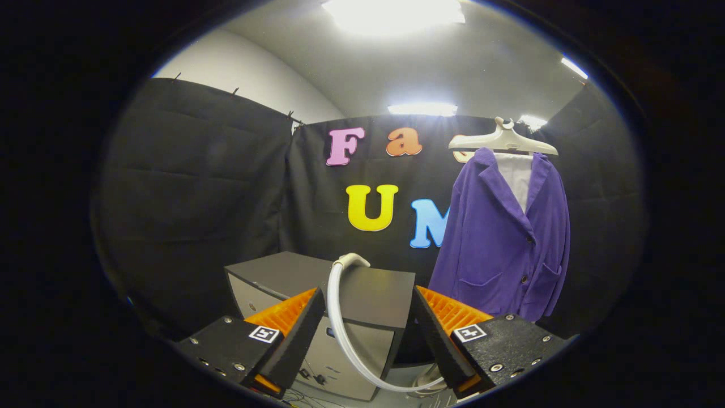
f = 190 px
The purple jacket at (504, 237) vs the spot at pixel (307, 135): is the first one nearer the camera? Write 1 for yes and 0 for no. 1
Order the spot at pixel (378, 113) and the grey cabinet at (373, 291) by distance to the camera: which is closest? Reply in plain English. The grey cabinet at (373, 291) is nearer.
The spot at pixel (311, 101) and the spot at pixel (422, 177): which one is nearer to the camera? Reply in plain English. Pretty sure it's the spot at pixel (422, 177).
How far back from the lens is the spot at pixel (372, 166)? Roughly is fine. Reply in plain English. The camera is 42 inches from the spot at pixel (372, 166).
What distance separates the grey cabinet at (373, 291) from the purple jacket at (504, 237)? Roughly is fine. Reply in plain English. Around 14 inches.
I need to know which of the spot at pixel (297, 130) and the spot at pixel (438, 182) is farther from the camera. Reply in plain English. The spot at pixel (297, 130) is the more distant one.
